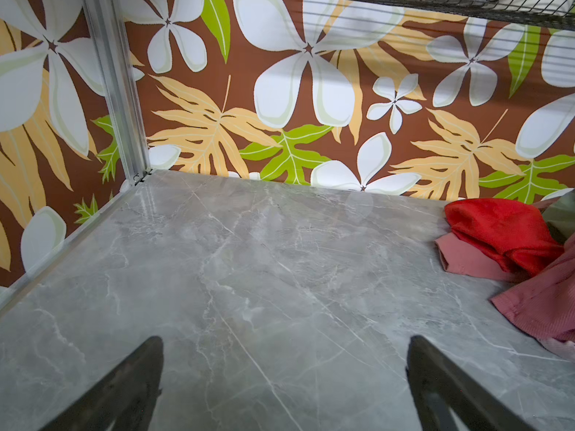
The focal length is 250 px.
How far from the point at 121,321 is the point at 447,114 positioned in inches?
22.63

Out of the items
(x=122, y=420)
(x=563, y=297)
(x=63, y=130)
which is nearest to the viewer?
(x=122, y=420)

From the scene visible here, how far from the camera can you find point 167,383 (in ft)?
0.655

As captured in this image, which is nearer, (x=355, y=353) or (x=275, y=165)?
(x=355, y=353)

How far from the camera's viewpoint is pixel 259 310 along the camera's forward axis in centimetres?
26.1

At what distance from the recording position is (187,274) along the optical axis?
0.288 m

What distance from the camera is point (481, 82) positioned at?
43.0 centimetres

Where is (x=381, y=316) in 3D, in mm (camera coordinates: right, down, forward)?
(102, 102, 272)

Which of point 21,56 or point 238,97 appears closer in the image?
point 21,56

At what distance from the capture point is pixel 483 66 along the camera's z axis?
418 mm

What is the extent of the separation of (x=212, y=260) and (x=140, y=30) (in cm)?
38.0

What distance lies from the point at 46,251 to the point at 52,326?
171mm

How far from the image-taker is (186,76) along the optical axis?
43.4 cm

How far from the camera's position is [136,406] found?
0.263 ft

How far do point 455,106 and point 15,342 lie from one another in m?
0.657

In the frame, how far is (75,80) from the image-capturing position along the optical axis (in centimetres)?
35.4

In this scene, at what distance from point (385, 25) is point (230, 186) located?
0.357m

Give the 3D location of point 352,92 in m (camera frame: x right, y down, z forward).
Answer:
(0.116, -0.207, 0.443)

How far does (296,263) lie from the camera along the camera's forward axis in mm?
321

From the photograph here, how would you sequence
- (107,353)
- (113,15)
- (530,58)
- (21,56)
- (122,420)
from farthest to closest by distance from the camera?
(530,58) > (113,15) > (21,56) > (107,353) > (122,420)

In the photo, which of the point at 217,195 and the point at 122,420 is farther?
the point at 217,195

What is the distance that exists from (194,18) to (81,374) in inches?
18.05

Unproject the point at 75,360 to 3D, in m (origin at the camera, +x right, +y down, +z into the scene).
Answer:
(-0.177, 0.112, 0.205)
